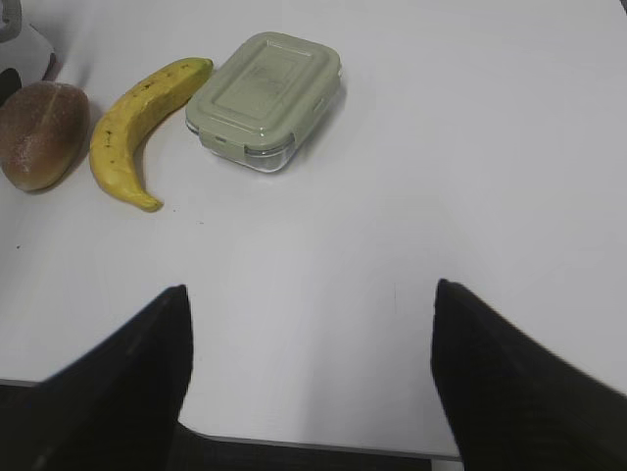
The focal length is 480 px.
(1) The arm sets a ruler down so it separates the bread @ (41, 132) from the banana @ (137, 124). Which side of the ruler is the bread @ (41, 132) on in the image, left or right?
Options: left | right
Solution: left
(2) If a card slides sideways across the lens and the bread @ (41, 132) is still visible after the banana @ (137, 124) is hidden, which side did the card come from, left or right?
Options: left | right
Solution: right
